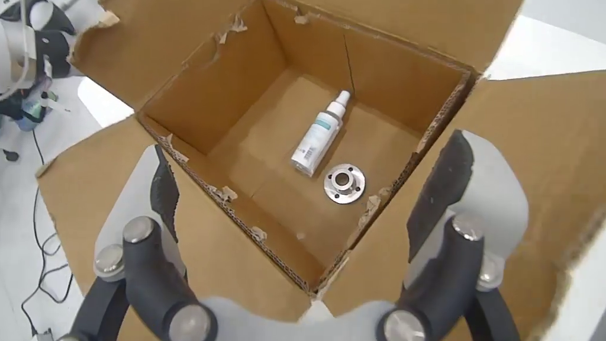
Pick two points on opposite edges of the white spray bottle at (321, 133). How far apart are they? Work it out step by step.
Physical size ≈ 13.9 cm
Opposite edges: (299, 170), (347, 91)
Apparent size = √((347 − 299)² + (170 − 91)²) = 92 px
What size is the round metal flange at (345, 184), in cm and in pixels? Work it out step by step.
Physical size ≈ 5.8 cm
Opposite edges: (323, 184), (366, 184)
Apparent size = 366 − 323 = 43 px
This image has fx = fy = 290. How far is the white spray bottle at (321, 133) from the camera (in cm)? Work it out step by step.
Depth = focal length × physical size / apparent size = 290 × 13.9 / 92 = 43.8 cm
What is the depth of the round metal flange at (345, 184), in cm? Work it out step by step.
Depth = focal length × physical size / apparent size = 290 × 5.8 / 43 = 39.1 cm
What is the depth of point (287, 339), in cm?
5.5
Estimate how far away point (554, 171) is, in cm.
14.1
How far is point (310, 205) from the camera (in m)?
0.397
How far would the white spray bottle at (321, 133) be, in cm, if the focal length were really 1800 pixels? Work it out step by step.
Depth = focal length × physical size / apparent size = 1800 × 13.9 / 92 = 272.0 cm
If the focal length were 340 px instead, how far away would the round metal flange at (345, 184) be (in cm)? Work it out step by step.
Depth = focal length × physical size / apparent size = 340 × 5.8 / 43 = 45.9 cm
